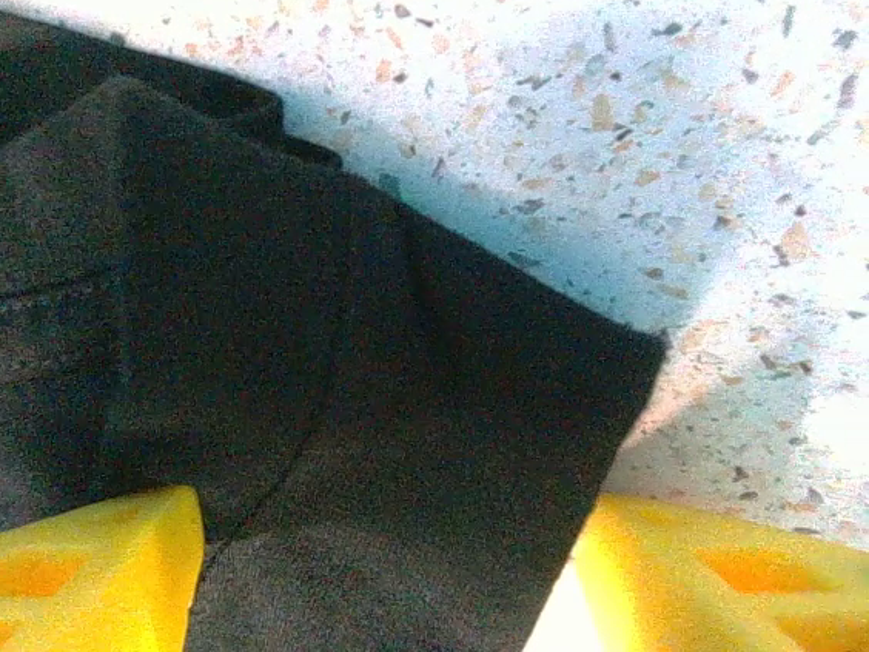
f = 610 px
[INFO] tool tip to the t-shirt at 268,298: 1.6 in.
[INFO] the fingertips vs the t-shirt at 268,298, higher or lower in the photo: Lower.
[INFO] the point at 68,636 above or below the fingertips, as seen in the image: Below.
